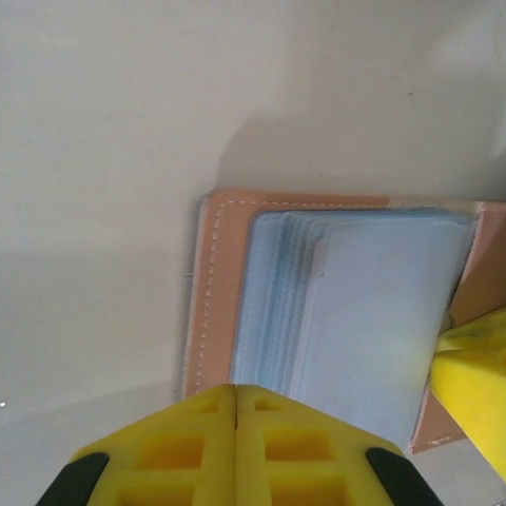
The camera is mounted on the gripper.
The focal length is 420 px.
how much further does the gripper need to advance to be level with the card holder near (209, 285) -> The card holder near (209, 285): 2.2 cm.
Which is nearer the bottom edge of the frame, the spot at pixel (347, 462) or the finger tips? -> The spot at pixel (347, 462) is nearer the bottom of the frame than the finger tips.
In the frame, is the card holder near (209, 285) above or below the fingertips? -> The card holder near (209, 285) appears above the fingertips in the frame.
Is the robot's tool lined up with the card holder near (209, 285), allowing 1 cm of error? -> no
